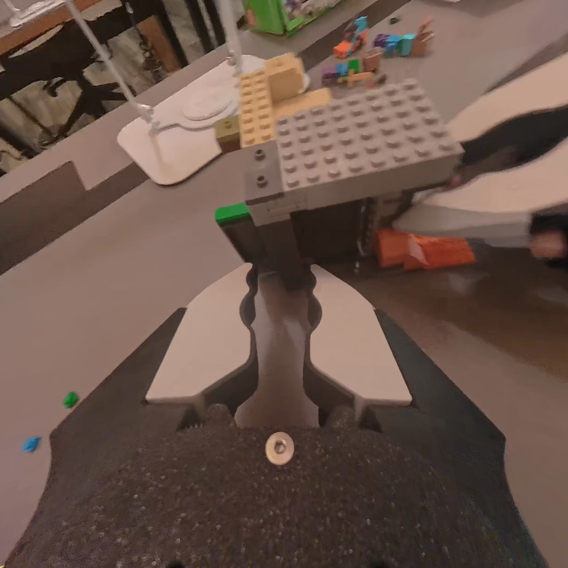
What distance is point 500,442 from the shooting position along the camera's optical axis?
12.0cm

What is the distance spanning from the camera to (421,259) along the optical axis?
151 mm

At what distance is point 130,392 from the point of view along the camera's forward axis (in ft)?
0.204

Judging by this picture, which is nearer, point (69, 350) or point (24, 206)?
point (69, 350)

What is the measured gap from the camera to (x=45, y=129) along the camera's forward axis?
1.882 meters

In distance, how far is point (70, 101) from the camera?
2.160 meters

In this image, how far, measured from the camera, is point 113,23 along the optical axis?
103.4cm

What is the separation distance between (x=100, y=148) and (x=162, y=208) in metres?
0.179

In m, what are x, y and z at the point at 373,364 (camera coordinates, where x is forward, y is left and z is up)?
(0.072, -0.027, -0.024)

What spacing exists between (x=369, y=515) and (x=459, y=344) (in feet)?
0.452

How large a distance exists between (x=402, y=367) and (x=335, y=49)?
0.396 m

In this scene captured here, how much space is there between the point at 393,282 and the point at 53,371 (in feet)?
0.887

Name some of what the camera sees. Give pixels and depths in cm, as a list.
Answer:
- green tile [232,212]: 11.6 cm
- green box [276,18]: 33.8 cm
- brick model [353,147]: 9.2 cm

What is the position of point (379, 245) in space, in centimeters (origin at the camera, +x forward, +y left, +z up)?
(14.4, -5.8, 2.4)

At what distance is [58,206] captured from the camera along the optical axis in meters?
0.284

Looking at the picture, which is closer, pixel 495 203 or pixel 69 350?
pixel 495 203

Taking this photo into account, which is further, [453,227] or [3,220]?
[3,220]

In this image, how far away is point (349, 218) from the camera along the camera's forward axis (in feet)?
0.409
